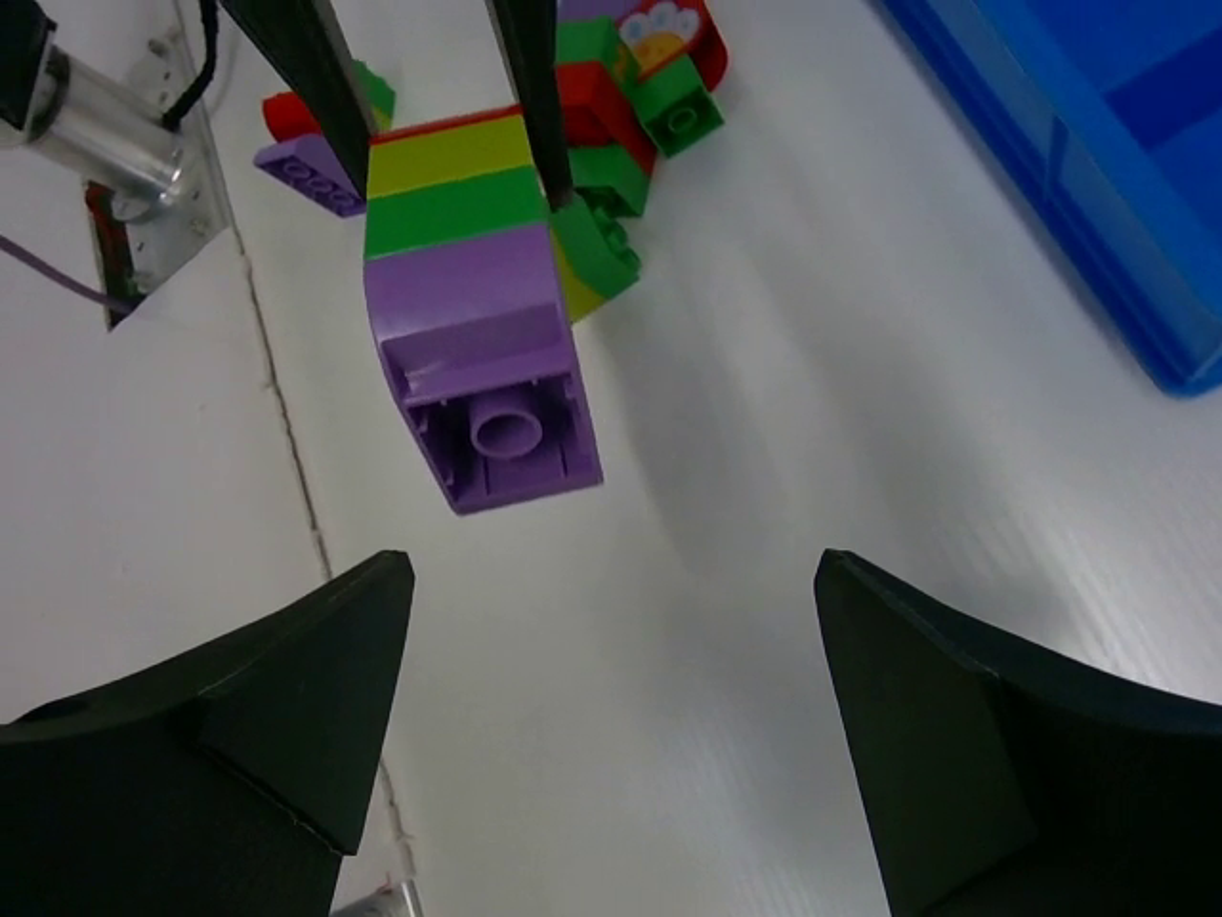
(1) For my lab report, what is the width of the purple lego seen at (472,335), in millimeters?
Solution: Around 31 mm across.
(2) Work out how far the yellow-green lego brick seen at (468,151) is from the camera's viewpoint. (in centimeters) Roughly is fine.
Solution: Close to 14 cm.
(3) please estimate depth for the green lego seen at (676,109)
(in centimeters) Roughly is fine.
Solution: About 33 cm from the camera.
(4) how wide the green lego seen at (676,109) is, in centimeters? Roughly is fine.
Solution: About 3 cm.
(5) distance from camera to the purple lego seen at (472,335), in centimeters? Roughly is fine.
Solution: About 12 cm from the camera.
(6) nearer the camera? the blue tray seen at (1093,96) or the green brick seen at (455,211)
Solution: The green brick.
